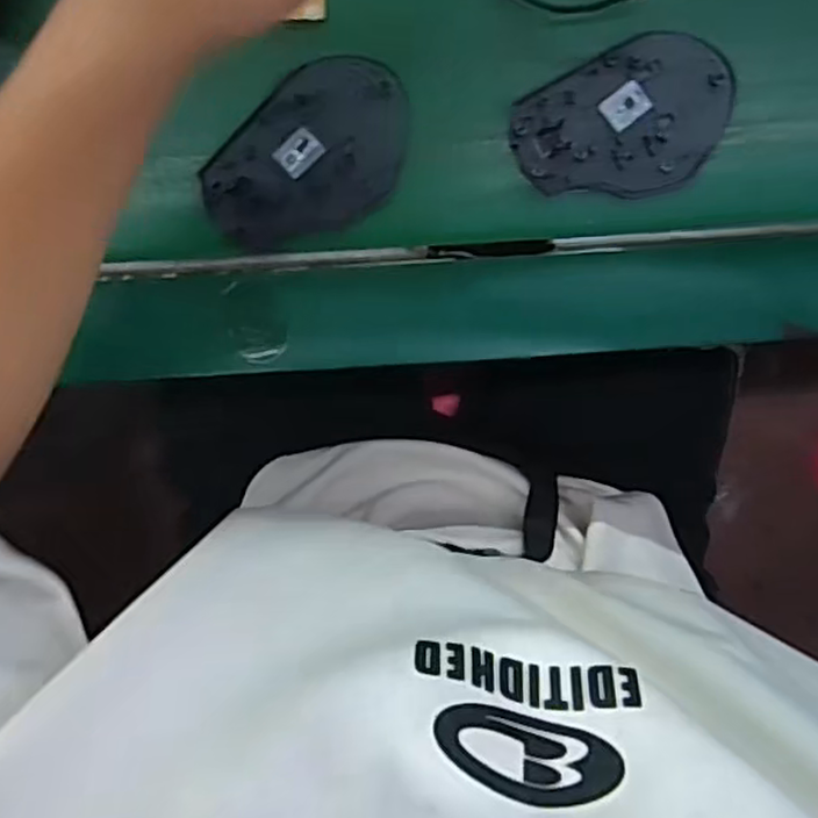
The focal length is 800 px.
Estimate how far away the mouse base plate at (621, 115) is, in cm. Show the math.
Edges: (524, 178), (733, 73)
Real size ≈ 11.6 cm
Size in the image = sqrt((733 - 524)^2 + (178 - 73)^2) = 234 px
Depth = focal length * real size / size in the image = 800 * 11.6 / 234 = 39.7 cm
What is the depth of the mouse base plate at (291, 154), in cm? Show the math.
Edges: (199, 172), (401, 172)
Real size ≈ 10.0 cm
Size in the image = 401 - 199 = 202 px
Depth = focal length * real size / size in the image = 800 * 10.0 / 202 = 39.6 cm
